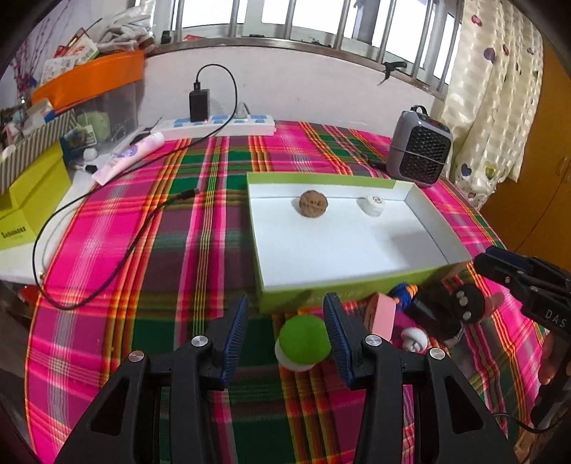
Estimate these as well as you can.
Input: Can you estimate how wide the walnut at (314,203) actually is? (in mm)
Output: 30 mm or so.
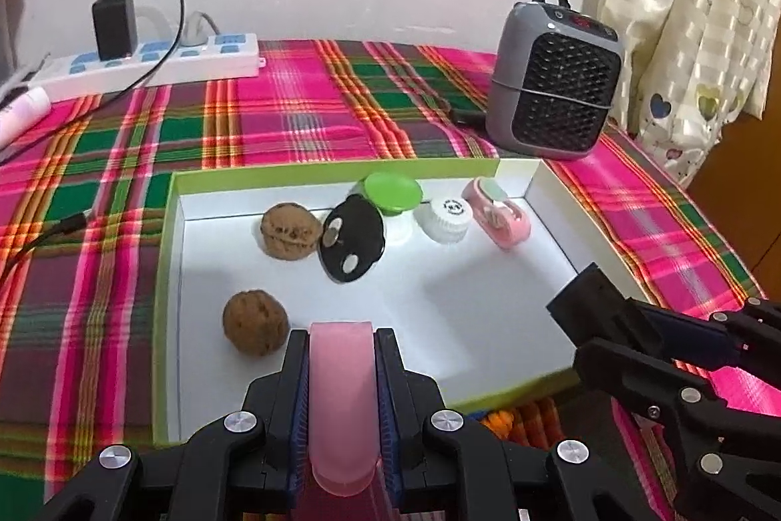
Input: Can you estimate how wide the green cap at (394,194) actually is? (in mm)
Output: 32 mm or so.
